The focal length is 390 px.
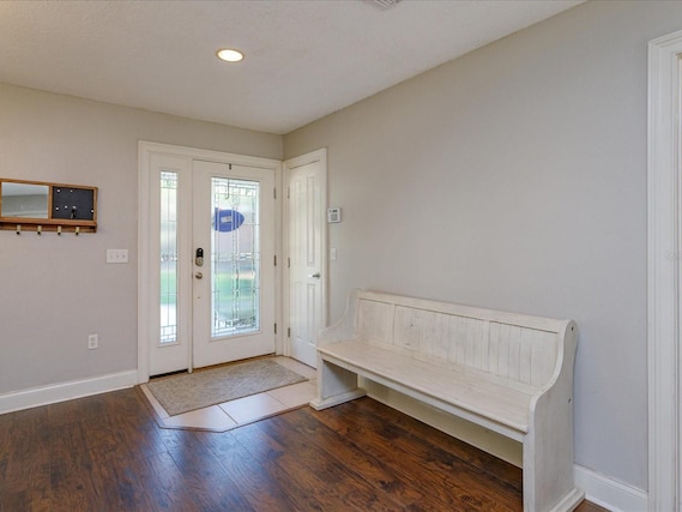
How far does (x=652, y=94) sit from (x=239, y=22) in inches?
78.5

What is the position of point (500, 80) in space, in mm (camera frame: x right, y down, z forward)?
(921, -1015, 2276)

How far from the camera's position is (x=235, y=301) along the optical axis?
3939 mm

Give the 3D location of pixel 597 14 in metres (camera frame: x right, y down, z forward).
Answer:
(1.22, -1.15, 1.89)

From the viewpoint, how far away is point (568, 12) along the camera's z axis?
6.50ft

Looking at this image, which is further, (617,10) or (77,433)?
(77,433)

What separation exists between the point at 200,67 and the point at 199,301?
209cm

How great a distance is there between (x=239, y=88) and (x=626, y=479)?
329 centimetres

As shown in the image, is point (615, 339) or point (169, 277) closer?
point (615, 339)

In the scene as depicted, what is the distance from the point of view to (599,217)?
6.24 ft

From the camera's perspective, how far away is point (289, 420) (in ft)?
8.91

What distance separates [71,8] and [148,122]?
1505 mm

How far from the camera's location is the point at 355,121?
129 inches

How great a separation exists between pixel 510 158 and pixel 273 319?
9.41ft

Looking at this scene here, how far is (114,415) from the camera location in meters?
2.74

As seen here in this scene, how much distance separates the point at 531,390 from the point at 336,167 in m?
2.32

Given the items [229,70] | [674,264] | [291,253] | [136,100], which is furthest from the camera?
[291,253]

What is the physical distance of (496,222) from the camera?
2.31 meters

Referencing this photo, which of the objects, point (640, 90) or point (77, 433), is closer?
point (640, 90)

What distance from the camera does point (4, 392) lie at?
277 centimetres

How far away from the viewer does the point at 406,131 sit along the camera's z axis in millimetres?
2832

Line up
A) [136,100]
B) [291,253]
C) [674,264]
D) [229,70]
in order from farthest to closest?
[291,253] → [136,100] → [229,70] → [674,264]

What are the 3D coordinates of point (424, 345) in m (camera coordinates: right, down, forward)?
(0.55, 0.59, 2.57)
